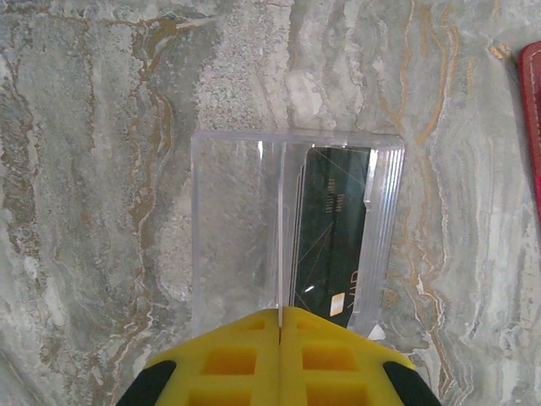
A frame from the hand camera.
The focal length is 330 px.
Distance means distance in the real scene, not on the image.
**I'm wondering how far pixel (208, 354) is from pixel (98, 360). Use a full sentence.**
Pixel (208, 354) lies at a distance from pixel (98, 360) of about 226 mm.

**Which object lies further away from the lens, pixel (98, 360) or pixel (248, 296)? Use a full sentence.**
Out of pixel (98, 360) and pixel (248, 296), the one further from the camera is pixel (98, 360).

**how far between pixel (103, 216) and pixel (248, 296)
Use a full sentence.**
Between pixel (103, 216) and pixel (248, 296), the distance is 106 mm.

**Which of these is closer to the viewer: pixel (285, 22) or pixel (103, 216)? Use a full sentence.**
Of pixel (285, 22) and pixel (103, 216), the one in front from the camera's view is pixel (285, 22).

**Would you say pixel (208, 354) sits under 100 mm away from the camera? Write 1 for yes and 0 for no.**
1

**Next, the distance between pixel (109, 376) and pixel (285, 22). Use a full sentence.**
The Euclidean distance from pixel (109, 376) to pixel (285, 22) measures 265 mm.

